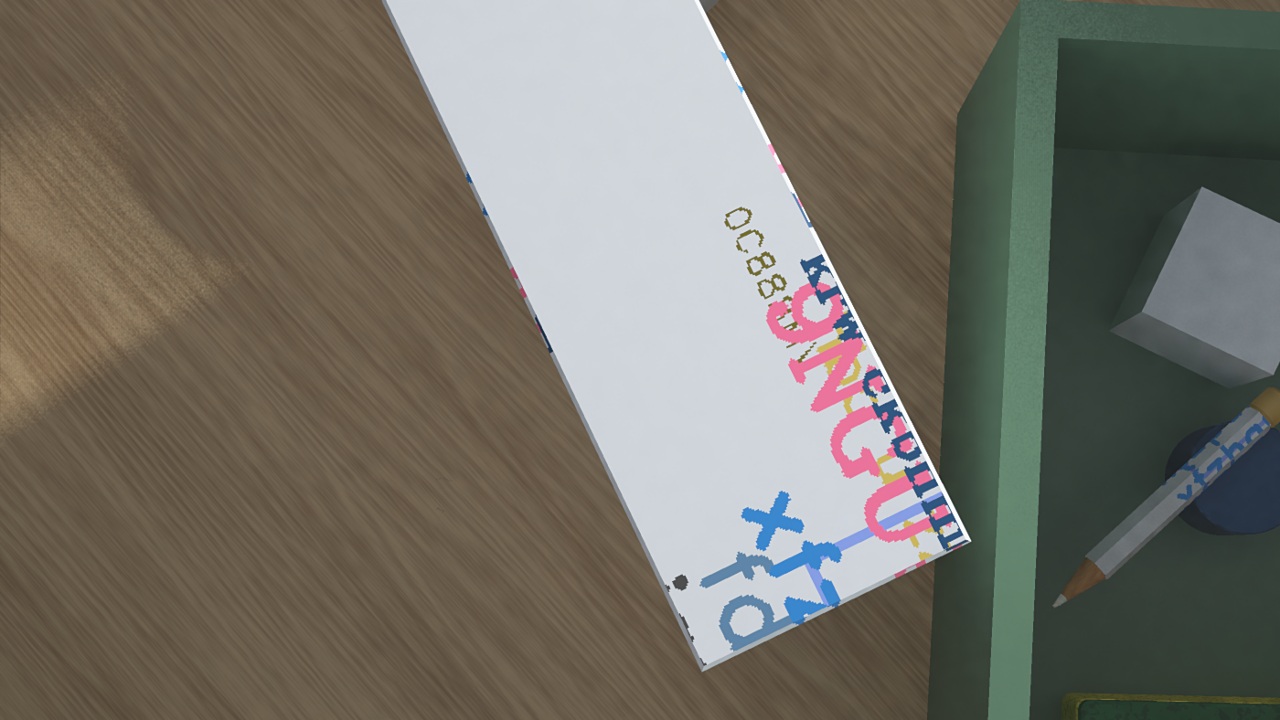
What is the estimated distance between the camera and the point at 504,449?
1.850 feet

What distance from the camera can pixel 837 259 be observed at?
566mm

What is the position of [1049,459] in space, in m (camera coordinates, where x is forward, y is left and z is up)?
(0.552, -0.135, -0.033)

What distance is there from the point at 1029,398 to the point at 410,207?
0.235 meters

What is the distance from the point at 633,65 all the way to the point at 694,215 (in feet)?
0.100

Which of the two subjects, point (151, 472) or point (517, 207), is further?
point (151, 472)

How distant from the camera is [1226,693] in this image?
541 mm

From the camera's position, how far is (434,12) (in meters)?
0.310

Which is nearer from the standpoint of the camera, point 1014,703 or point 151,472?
point 1014,703

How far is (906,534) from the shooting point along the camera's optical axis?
0.969 ft

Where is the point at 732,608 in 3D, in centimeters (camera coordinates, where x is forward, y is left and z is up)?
(29.5, -1.6, -4.4)

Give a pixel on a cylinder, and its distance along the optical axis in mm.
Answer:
(1235, 489), 521 mm

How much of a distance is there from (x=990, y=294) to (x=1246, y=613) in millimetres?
159

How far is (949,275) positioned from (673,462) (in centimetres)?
28.6

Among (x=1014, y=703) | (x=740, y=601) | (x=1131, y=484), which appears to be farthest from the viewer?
(x=1131, y=484)

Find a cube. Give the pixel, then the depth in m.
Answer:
[1209,291], 0.513 m

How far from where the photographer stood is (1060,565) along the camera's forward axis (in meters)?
0.548

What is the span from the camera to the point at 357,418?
1.861 ft

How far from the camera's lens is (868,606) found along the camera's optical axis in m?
0.552
